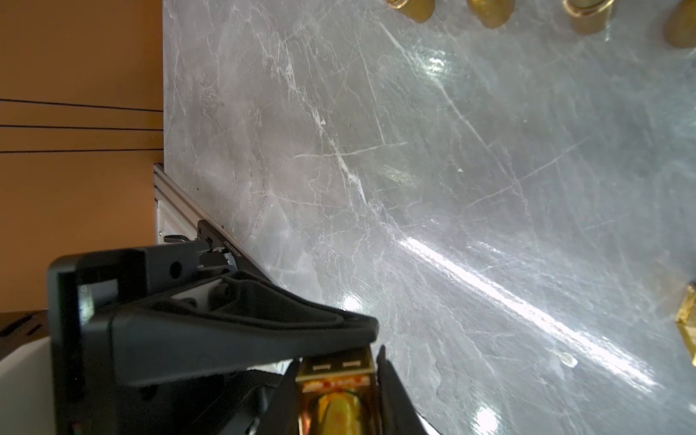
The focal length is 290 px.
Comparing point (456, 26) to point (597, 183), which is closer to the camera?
point (597, 183)

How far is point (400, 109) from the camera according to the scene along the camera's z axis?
0.229 m

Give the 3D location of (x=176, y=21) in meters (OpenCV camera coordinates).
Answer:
(-0.265, -0.283, 0.433)

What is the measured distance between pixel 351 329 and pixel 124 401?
0.242ft

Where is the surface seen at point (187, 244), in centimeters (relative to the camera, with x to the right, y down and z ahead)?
(-7.3, 1.1, 13.0)

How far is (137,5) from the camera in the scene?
46.1 centimetres

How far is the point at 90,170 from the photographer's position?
510mm

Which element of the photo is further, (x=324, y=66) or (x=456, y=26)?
(x=324, y=66)

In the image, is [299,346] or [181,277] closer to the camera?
[299,346]

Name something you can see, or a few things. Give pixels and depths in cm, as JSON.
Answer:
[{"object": "single gold lipstick", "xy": [334, 405], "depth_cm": 7.7}]

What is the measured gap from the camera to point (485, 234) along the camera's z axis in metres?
0.204

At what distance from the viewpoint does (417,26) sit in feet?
0.685

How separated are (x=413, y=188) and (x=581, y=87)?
0.114 m

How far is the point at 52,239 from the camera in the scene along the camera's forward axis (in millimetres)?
507

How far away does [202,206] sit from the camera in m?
0.477

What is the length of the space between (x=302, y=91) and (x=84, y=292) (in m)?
0.246

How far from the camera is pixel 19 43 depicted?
0.389 m

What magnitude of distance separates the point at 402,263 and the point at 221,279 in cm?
15.9
